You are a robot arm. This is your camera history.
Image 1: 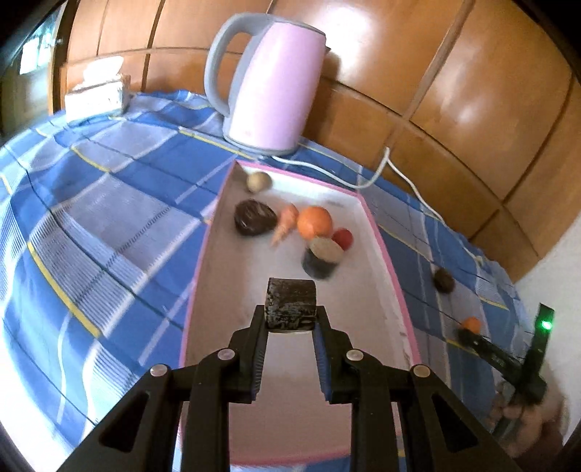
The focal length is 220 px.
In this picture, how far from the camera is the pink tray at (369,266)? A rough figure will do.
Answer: 0.25 m
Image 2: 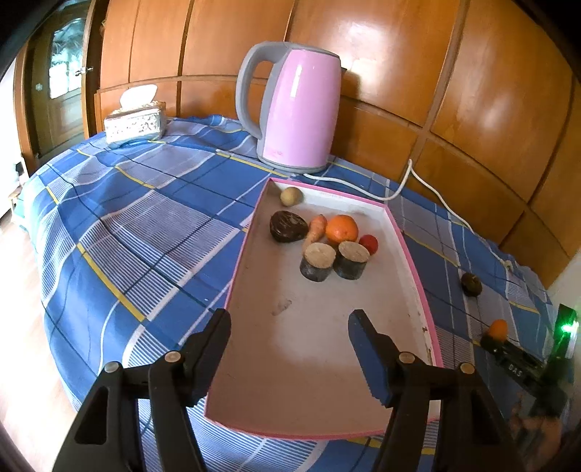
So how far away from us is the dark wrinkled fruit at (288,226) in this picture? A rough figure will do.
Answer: 0.24 m
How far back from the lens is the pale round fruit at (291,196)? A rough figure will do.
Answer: 0.30 m
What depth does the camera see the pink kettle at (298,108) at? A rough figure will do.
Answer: 0.31 m
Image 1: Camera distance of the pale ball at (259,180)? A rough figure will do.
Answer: 0.26 m
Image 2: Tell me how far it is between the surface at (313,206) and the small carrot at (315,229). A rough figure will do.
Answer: 0.08 m
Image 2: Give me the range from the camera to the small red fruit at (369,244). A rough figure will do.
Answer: 0.25 m
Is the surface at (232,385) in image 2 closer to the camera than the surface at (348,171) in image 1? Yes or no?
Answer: Yes
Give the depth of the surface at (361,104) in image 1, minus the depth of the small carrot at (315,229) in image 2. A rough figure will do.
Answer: 0.14 m
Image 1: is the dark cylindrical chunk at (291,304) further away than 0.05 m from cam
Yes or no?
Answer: Yes
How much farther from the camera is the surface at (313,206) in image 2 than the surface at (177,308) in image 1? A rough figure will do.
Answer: 0.17 m
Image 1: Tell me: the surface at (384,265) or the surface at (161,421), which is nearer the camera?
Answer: The surface at (161,421)
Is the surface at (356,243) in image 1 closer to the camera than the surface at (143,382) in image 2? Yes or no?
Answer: No
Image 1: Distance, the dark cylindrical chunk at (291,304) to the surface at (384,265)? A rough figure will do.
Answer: 0.17 m
